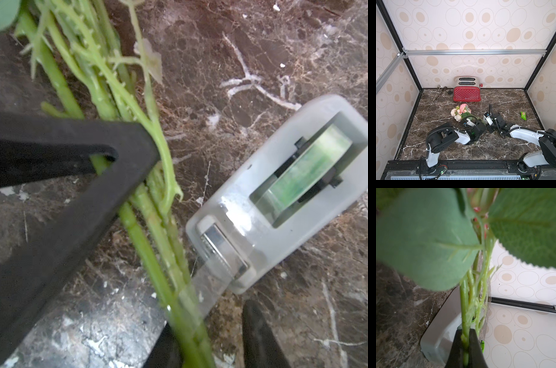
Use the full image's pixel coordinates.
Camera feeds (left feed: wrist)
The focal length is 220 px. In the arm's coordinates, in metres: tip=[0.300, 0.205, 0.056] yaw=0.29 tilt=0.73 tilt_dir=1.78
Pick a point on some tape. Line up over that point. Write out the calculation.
Tape: at (367, 172)
Going straight down, the gripper lands at: (211, 294)
Error right in the picture ~ 0.078 m
Error up in the picture ~ 0.062 m
Picture right, in the arm's axes = (cos(yaw), sin(yaw)) = (cos(0.29), sin(0.29)) = (0.958, 0.286)
Picture up, in the arm's axes = (-sin(yaw), cos(yaw)) = (-0.286, 0.958)
Move = error right * picture right + error up * picture up = 0.078 * (0.958, 0.286) + 0.062 * (-0.286, 0.958) = (0.057, 0.082) m
Goal = tip + move = (0.300, 0.205) + (0.057, 0.082) = (0.357, 0.287) m
Distance to move = sqrt(0.057**2 + 0.082**2) = 0.100 m
Already lined up (within 0.02 m)? 0.100 >= 0.02, so no
